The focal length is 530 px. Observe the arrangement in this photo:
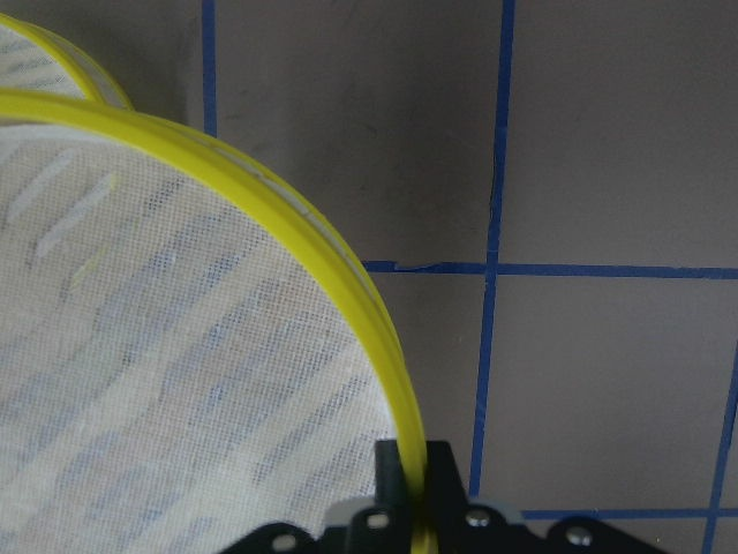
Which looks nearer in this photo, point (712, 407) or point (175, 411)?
point (175, 411)

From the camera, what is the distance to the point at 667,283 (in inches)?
18.56

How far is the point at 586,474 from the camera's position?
19.86 inches

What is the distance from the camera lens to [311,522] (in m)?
0.169

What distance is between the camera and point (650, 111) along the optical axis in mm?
442

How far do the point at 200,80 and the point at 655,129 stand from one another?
1.232 feet

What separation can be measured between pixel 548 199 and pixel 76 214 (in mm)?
380

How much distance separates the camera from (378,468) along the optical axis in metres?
0.140

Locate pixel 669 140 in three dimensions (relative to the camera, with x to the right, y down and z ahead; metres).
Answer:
(0.247, -0.112, 0.447)

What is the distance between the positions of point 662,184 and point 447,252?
0.629 feet

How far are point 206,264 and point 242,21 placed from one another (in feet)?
1.066

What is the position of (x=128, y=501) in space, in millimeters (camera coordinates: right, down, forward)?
(-81, 74, 173)

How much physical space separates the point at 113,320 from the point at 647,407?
1.579 ft

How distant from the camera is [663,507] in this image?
0.515 m

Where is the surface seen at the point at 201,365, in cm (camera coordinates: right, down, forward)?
(-5.4, 2.9, 16.6)

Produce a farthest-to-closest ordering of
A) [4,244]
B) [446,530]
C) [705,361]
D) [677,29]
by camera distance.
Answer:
[705,361]
[677,29]
[4,244]
[446,530]

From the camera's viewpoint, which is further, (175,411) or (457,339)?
(457,339)

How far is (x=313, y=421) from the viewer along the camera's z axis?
16.6cm

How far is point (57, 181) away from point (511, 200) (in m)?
0.364

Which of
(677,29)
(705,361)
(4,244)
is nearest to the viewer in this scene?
(4,244)

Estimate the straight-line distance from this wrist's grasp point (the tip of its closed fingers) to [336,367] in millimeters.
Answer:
39

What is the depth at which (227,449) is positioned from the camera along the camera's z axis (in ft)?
0.557

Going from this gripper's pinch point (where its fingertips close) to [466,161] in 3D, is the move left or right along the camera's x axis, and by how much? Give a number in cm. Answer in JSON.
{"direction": "right", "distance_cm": 6.4}

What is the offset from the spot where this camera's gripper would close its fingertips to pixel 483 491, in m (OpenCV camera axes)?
(0.091, 0.145, 0.343)

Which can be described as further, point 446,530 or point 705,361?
point 705,361

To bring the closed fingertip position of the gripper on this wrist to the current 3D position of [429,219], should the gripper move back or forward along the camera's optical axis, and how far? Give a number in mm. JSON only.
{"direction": "forward", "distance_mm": 292}

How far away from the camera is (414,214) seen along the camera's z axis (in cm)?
45.0
